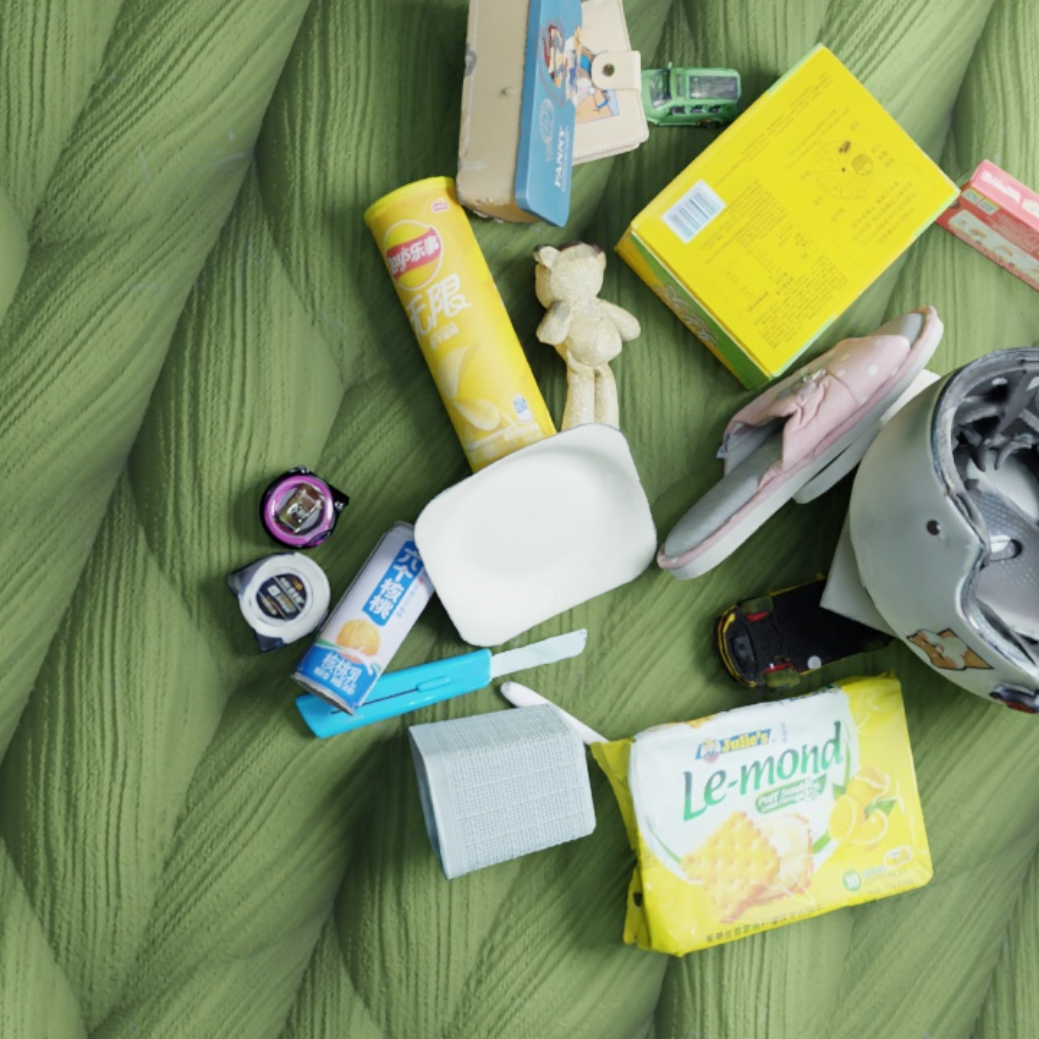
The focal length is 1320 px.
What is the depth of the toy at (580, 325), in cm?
97.8
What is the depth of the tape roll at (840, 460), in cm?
98.1
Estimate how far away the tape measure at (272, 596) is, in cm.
94.8
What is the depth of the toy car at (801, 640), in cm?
99.5
